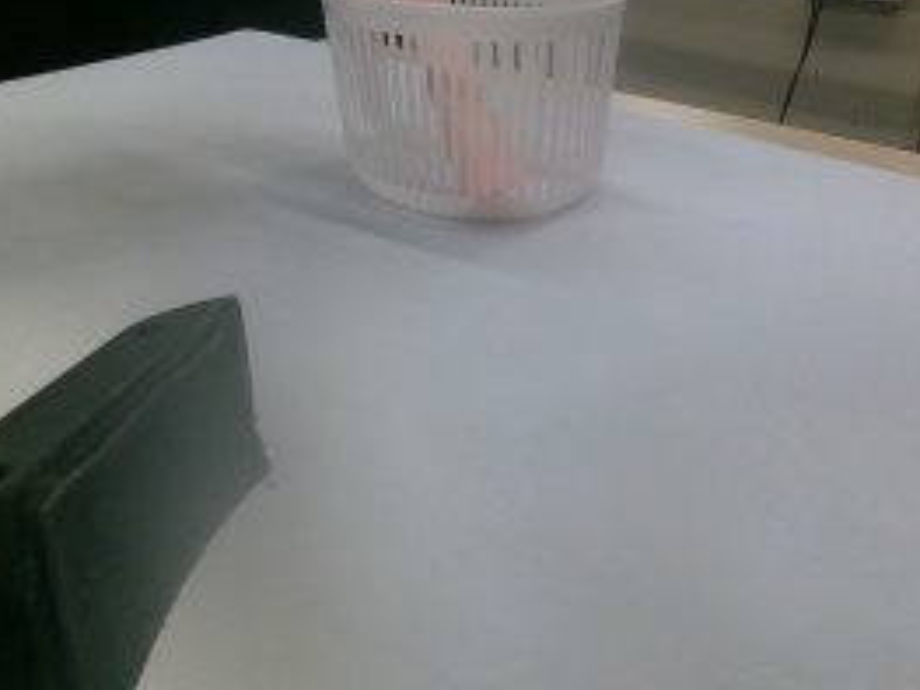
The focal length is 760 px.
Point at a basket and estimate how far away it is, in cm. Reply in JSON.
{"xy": [470, 96], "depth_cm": 30.7}
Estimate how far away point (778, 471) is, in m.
0.21
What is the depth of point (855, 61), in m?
1.42
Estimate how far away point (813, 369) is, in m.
0.25
